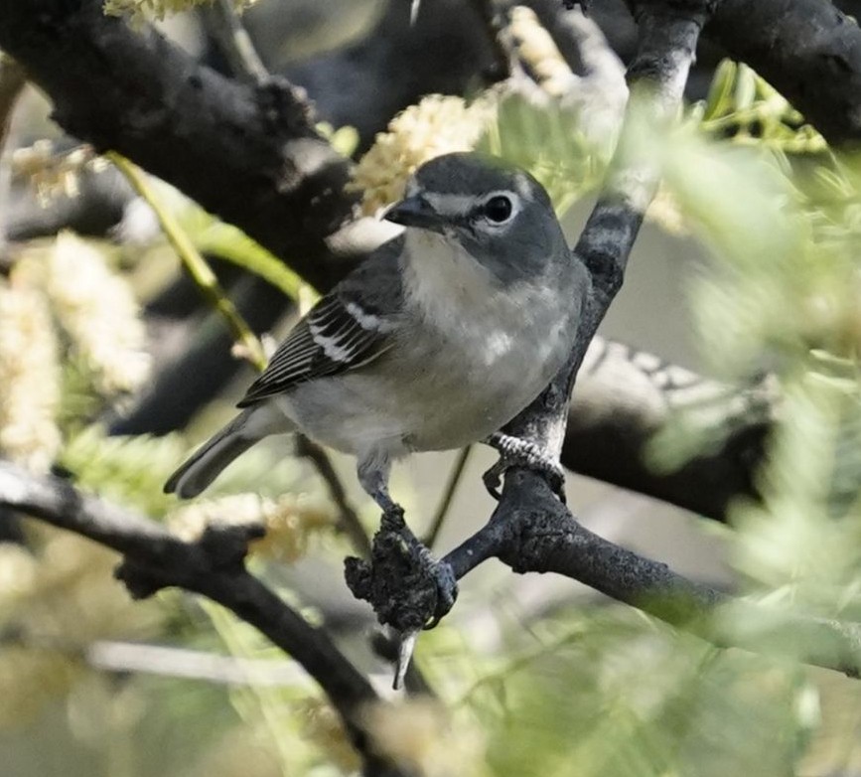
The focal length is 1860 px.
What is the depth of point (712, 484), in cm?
44.8
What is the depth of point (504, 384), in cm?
40.3
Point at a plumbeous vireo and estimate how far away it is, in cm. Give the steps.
Position in the image: (421, 332)
Endpoints: (180, 496), (558, 222)
Size in the image = sqrt((558 - 180)**2 + (496 - 222)**2) = 467 px
Physical size ~ 10.5 cm
Distance from the camera = focal length * physical size / size in the image = 1860 * 10.5 / 467 = 41.8 cm
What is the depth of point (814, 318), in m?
0.24
